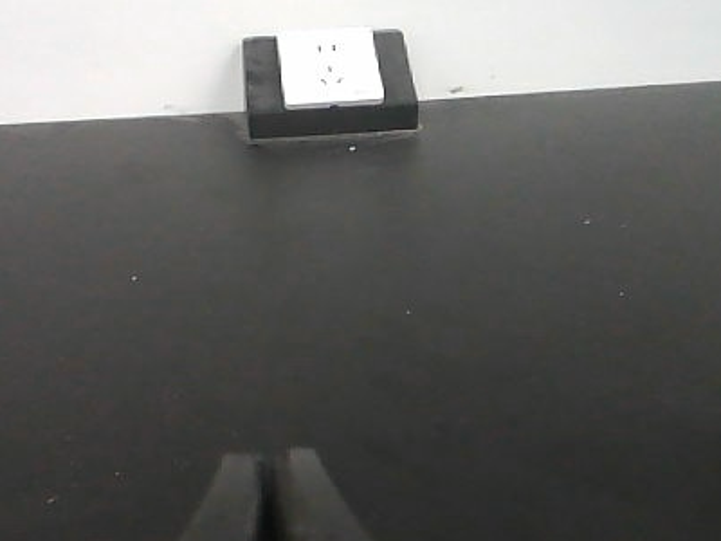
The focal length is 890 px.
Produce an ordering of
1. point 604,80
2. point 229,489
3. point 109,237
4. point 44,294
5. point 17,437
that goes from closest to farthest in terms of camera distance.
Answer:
point 229,489, point 17,437, point 44,294, point 109,237, point 604,80

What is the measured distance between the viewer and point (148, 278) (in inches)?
20.29

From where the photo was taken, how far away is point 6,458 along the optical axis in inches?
14.29

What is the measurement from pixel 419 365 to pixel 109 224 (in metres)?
0.262

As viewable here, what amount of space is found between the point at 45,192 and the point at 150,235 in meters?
0.120

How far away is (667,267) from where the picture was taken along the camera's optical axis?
21.06 inches

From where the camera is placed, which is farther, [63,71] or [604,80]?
[604,80]

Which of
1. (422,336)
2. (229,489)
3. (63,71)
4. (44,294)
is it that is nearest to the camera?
(229,489)

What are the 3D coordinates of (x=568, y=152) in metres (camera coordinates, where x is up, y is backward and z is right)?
(0.091, -0.715, 0.160)

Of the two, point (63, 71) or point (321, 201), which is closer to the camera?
point (321, 201)

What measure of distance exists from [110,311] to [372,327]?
144 millimetres

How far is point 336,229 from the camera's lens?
58.4 centimetres

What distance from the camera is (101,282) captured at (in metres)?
0.512

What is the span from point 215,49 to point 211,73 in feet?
0.071

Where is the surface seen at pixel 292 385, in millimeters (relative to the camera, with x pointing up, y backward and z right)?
(-54, -418, -32)

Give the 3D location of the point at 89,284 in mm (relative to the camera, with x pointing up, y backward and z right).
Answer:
(-8, -509, -159)

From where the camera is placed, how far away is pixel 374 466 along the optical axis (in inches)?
14.45

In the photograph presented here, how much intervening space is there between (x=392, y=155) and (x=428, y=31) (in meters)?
0.178

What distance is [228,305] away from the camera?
488mm

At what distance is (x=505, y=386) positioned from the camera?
16.52 inches

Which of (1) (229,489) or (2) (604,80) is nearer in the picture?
(1) (229,489)

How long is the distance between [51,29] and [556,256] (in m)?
0.492

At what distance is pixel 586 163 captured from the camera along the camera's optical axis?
694 mm
